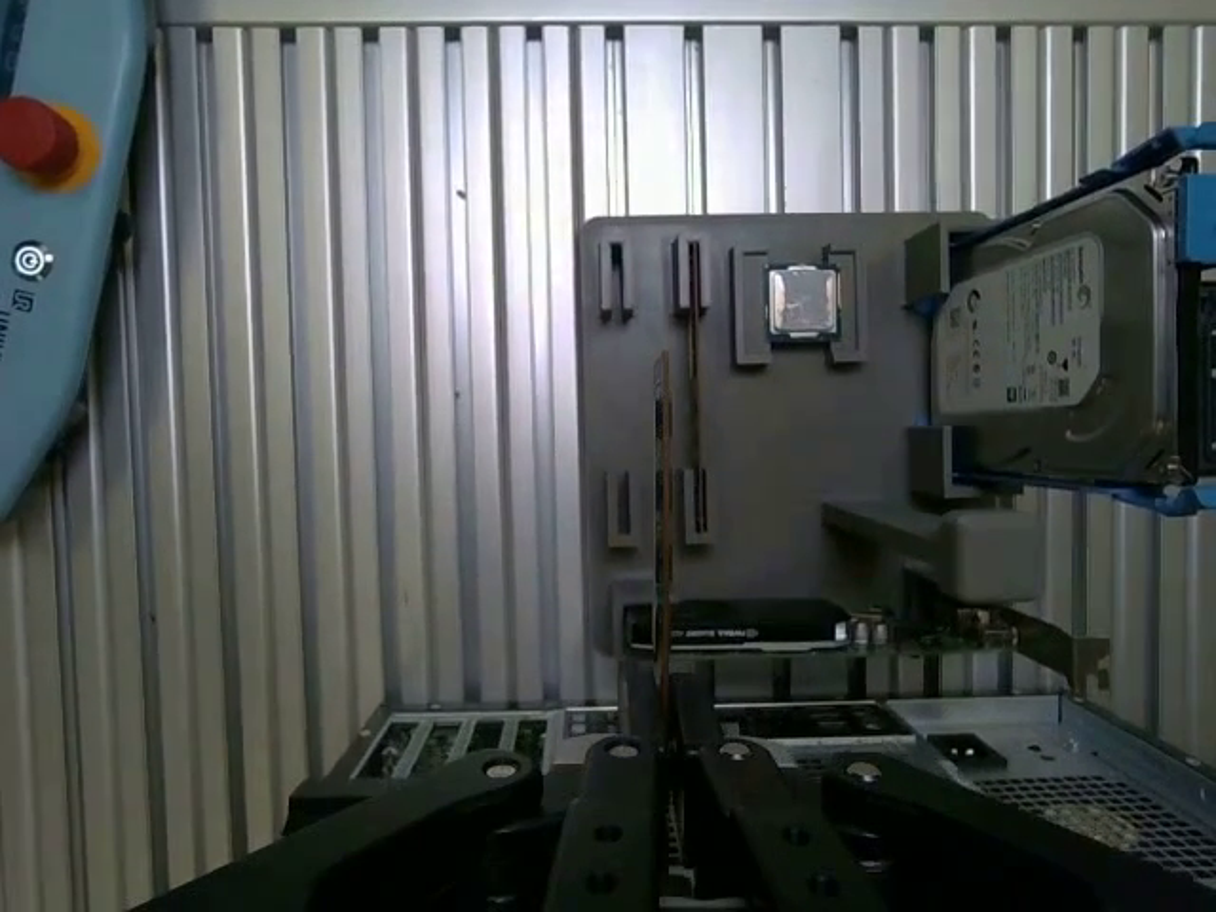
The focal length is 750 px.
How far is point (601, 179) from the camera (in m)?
0.366
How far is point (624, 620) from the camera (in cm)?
34.1
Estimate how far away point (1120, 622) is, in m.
0.387
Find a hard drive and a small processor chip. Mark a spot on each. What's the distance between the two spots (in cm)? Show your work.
Hard drive: at (1036, 350), depth ≈ 28.6 cm
Small processor chip: at (802, 303), depth ≈ 35.5 cm
Gap in the image plane ≈ 7.9 cm
Depth gap = 35.5 − 28.6 = 6.9 cm
Straight-line distance = √(gap in the image plane² + depth gap²) = √(7.9² + 6.9²) = 10.5 cm
